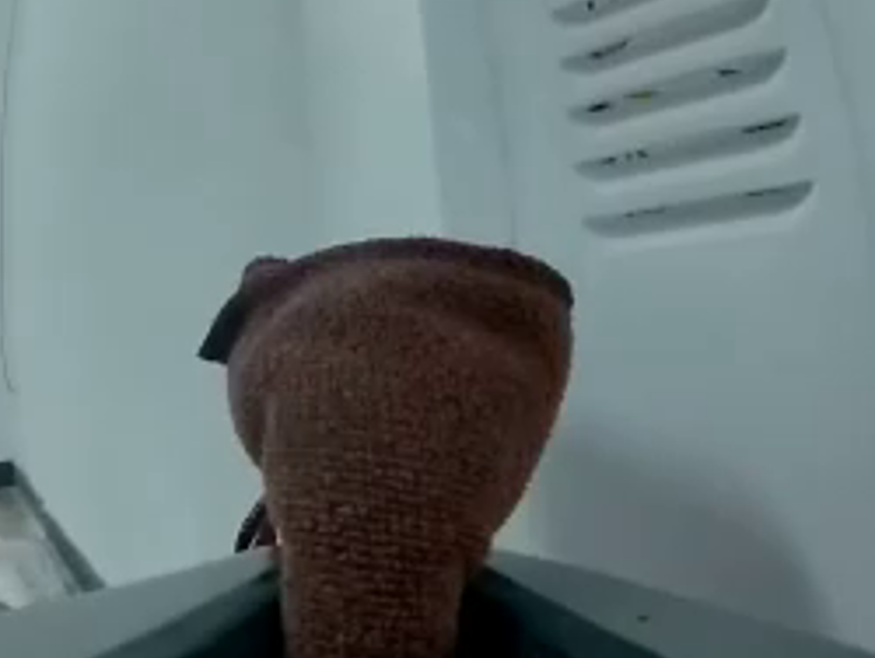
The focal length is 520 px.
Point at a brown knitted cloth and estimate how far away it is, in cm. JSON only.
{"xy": [397, 376], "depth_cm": 7.3}
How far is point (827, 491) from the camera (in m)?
0.077
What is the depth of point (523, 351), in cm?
8.1
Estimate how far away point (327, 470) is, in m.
0.071
